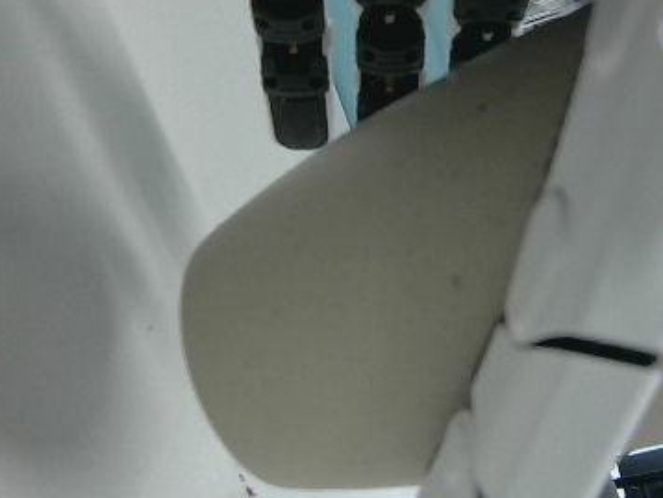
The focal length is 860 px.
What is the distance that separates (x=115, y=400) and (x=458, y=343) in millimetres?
121

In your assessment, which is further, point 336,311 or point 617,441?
point 336,311

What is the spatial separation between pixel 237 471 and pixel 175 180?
0.296 feet

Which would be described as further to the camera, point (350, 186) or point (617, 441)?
point (350, 186)

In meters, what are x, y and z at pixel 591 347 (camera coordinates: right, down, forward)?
(0.025, 0.010, 0.082)

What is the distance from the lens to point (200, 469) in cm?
24.0

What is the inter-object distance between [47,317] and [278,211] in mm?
88

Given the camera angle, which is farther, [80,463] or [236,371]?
[80,463]

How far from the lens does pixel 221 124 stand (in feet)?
1.055

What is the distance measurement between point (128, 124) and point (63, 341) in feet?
0.261

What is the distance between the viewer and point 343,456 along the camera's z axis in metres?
0.124

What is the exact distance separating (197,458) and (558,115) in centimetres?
16.6

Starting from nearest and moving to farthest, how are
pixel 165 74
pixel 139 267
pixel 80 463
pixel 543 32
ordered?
pixel 543 32, pixel 80 463, pixel 139 267, pixel 165 74

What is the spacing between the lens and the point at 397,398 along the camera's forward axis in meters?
0.117

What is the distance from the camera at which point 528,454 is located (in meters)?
0.090

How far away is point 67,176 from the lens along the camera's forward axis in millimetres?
213

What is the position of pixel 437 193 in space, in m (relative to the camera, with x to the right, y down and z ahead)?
(0.014, -0.007, 0.110)

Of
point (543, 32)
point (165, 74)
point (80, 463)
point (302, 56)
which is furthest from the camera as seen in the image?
point (165, 74)

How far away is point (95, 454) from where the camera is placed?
19.6 cm

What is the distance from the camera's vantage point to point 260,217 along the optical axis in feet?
0.421

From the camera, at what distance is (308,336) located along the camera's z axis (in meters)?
0.119

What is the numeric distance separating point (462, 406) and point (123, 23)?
0.193 metres

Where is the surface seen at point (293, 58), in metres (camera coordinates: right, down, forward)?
(-0.007, -0.036, 0.160)
